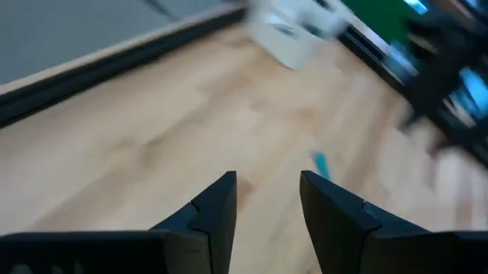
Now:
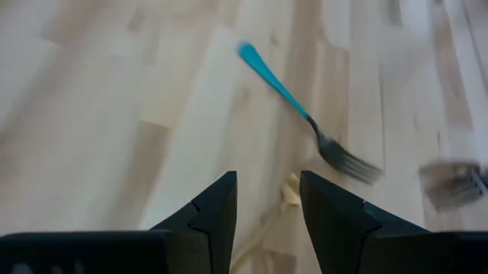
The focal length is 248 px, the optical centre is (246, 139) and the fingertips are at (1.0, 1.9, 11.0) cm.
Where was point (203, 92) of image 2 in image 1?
[282, 172]
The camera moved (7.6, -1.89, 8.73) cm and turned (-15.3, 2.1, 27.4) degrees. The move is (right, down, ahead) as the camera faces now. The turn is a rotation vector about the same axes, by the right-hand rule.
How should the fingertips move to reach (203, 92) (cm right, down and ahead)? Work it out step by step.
Same point in image 1: (282, 172)
Lens distortion: small
Corrected for the turn = (282, 172) rotated by (15.3, -2.1, -27.4) degrees = (269, 90)
Parallax in x = 269 - 203 = 66 px
Pixels from centre = 269 - 246 = 23 px
Depth = (focal length * move right - pixels from centre * move ahead) / parallax = (248 * 7.6 - 23 * 8.73) / 66 = (1884.8 - 200.79) / 66 = 1684.01 / 66 = 25.5 cm
Right of the camera = (x - centre x) * depth / focal length = (203 - 246) * 25.5 / 248 = -4.4 cm
Down from the camera = (y - centre y) * depth / focal length = (92 - 139) * 25.5 / 248 = -4.8 cm
Offset = (right, down, depth) - fingertips = (-4.4, -4.8, 25.5) - (1.0, 1.9, 11.0) = (-5.4, -6.7, 14.5) cm
Is that point where the fingertips would close? no
